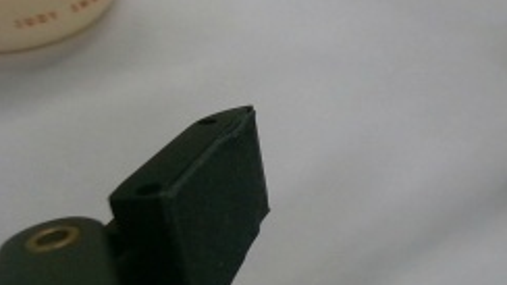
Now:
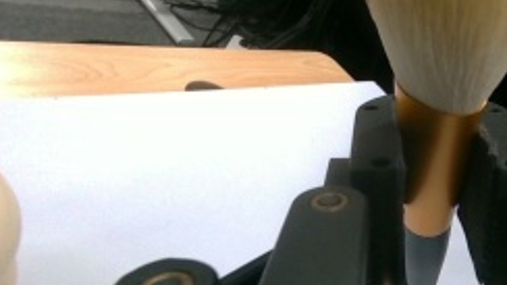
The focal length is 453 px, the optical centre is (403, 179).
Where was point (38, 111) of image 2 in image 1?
out of view
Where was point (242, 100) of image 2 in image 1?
out of view
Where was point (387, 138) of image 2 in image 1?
on the gripper
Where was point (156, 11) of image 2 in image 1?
out of view
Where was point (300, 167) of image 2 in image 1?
out of view
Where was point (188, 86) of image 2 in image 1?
out of view
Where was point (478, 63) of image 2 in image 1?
moved
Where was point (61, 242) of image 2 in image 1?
out of view
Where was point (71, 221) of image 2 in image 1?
out of view
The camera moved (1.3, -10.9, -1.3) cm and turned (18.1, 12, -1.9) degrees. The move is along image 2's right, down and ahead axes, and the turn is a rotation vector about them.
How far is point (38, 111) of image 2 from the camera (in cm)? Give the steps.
In image 1: out of view, so can't triangulate
Depth by eye ≈ 32.6 cm
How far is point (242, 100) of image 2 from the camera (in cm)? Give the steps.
In image 1: out of view, so can't triangulate
Depth by eye ≈ 46.4 cm
